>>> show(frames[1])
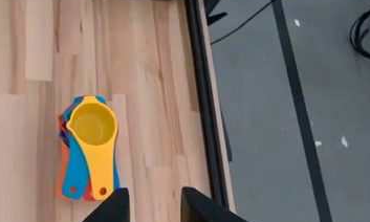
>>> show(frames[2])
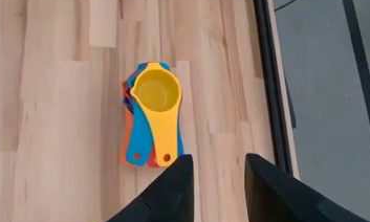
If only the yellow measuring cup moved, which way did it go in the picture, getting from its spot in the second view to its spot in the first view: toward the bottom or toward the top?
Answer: Toward the bottom.
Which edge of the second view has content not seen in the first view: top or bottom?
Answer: Bottom.
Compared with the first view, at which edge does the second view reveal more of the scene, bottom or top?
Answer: Bottom.
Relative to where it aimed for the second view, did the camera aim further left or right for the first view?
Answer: Right.
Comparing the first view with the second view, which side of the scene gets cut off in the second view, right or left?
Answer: Right.
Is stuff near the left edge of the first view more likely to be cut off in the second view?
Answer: No.
